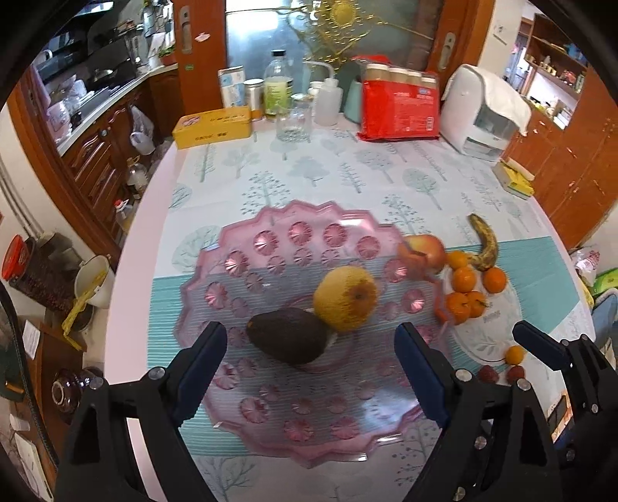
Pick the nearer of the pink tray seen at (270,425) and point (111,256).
The pink tray seen at (270,425) is closest.
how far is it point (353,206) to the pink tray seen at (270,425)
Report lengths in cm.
Straight line: 33.6 centimetres.
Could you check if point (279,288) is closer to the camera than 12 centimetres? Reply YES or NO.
NO
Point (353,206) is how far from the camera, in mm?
384 millimetres from the camera.
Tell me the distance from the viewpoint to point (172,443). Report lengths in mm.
The depth is 42 millimetres.
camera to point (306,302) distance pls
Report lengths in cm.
I'd estimate 28.4 centimetres.
